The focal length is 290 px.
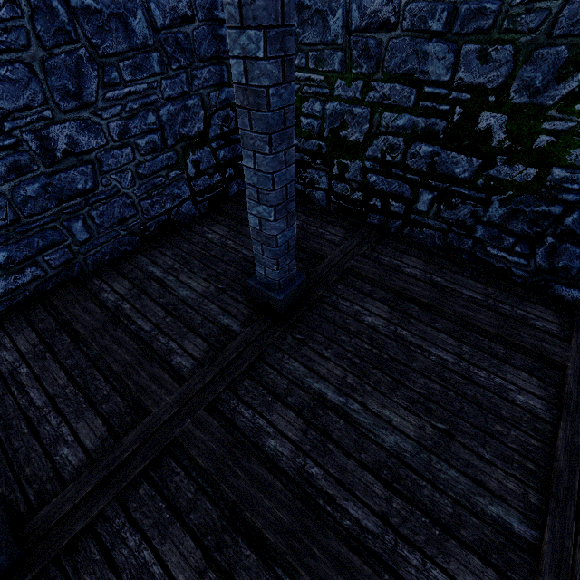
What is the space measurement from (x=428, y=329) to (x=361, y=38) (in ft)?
12.3

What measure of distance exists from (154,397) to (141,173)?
3.26 meters

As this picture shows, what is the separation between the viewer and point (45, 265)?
385 centimetres

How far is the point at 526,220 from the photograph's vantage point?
3592mm

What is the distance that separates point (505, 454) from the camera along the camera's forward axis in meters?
2.48

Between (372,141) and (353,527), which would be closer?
(353,527)

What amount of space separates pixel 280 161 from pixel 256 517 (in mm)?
2813

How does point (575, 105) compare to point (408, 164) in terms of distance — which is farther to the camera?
point (408, 164)

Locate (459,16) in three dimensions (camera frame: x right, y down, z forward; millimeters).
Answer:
(1771, -2863, 3039)

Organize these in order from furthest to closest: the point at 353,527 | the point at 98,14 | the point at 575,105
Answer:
the point at 98,14
the point at 575,105
the point at 353,527

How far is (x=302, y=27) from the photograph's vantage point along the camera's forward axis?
405cm

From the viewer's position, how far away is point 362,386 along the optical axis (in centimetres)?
295

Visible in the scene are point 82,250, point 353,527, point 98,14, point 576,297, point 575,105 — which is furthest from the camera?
point 82,250

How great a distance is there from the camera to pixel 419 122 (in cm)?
380

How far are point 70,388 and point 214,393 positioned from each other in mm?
1501

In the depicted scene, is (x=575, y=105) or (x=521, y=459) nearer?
(x=521, y=459)

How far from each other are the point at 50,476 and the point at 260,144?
323cm

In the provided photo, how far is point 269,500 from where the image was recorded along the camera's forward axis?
7.38ft

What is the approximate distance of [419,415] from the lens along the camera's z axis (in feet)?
8.98

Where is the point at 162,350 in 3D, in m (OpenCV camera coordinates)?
(-1.44, 0.68, 3.29)

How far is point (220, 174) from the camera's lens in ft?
17.8

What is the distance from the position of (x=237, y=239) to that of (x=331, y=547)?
13.2 feet

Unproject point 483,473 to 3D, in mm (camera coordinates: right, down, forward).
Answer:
(1590, 1508, 2383)
